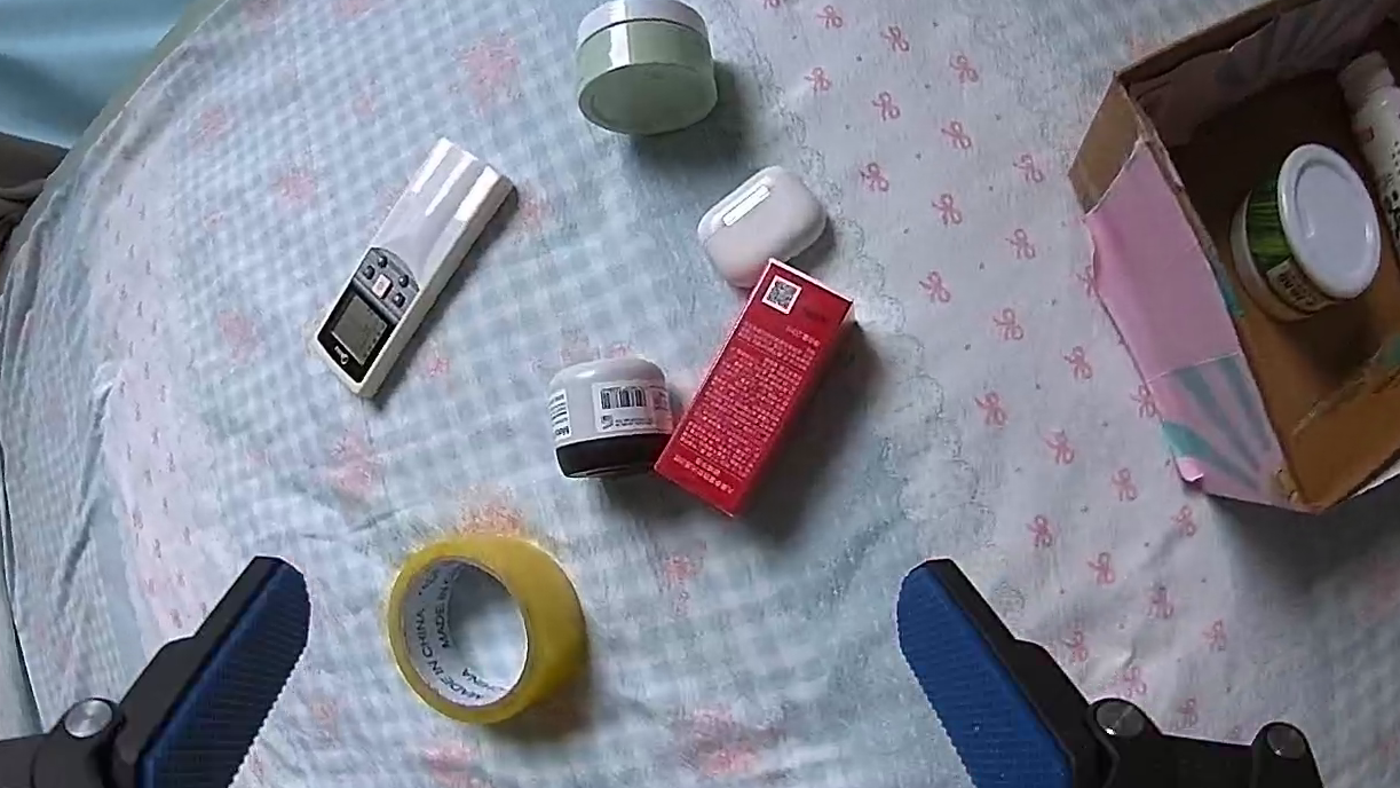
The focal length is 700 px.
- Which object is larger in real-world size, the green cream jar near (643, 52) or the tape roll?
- The tape roll
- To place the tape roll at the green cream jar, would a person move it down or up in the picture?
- Up
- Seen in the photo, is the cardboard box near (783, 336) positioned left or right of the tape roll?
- Right
